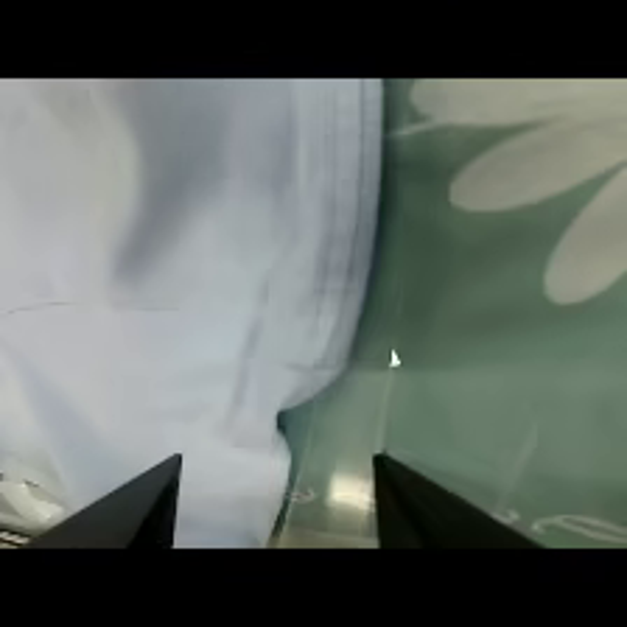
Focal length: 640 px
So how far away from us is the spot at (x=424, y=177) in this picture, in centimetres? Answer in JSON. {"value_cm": 14.5}
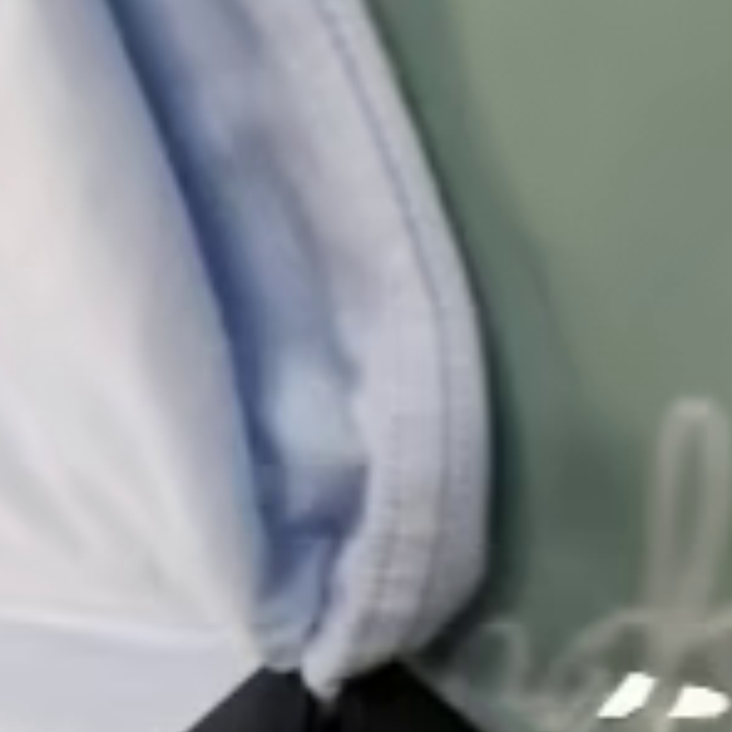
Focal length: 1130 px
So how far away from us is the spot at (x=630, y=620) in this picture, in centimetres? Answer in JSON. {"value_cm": 14.0}
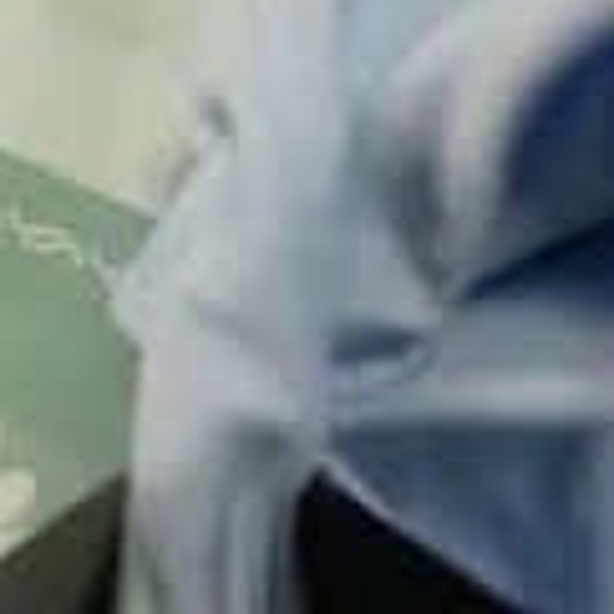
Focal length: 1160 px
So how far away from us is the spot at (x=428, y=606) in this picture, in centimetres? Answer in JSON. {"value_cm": 14.4}
